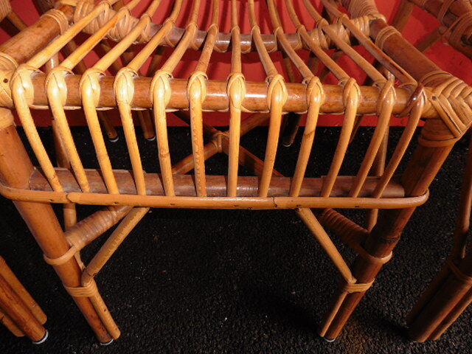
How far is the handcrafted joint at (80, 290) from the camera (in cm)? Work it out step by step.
Opposite edges: (68, 293), (97, 286)
Physical size ≈ 4.2 cm
Apparent size = √((97 - 68)² + (293 - 286)²) = 30 px
Focal length ≈ 330 px
Depth = focal length × physical size / apparent size = 330 × 4.2 / 30 = 46.2 cm
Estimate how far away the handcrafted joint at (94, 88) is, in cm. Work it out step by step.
Opposite edges: (92, 68), (84, 108)
Physical size ≈ 3.4 cm
Apparent size = √((92 - 84)² + (108 - 68)²) = 41 px
Depth = focal length × physical size / apparent size = 330 × 3.4 / 41 = 27.4 cm
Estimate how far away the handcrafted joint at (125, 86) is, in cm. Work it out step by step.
Opposite edges: (127, 67), (120, 104)
Physical size ≈ 3.1 cm
Apparent size = √((127 - 120)² + (104 - 67)²) = 38 px
Depth = focal length × physical size / apparent size = 330 × 3.1 / 38 = 26.9 cm
